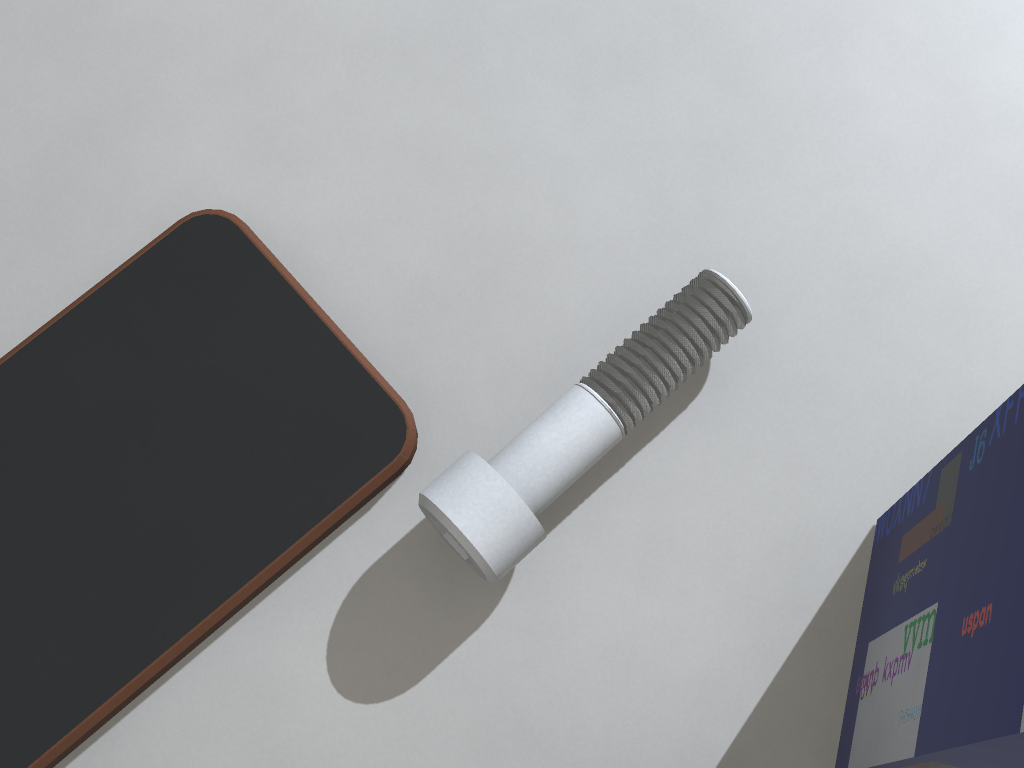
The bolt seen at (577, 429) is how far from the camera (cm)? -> 32.1 cm.
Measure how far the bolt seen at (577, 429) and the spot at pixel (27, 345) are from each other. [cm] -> 12.3 cm.
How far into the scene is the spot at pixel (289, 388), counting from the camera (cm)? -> 33.6 cm.
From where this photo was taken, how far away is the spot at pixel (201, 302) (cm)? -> 34.2 cm.
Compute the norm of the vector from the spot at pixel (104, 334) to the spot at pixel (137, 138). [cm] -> 5.2 cm.
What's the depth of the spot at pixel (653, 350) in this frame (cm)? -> 32.6 cm.
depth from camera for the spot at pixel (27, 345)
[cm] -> 34.0 cm.
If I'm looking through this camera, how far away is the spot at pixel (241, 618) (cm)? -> 33.0 cm.
